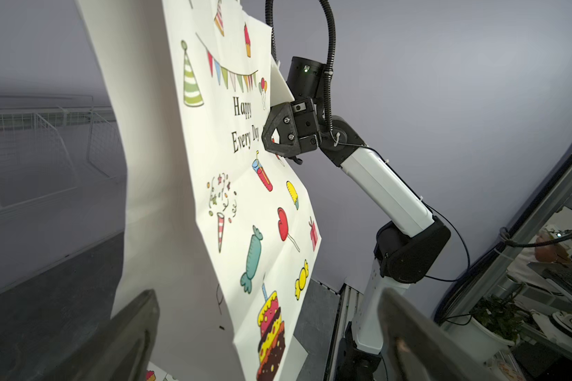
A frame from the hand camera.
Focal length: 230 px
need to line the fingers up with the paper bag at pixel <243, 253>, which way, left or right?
left
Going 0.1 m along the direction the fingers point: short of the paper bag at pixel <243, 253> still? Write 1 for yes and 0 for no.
0
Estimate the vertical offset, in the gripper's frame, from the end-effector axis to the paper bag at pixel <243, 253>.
0.030 m down
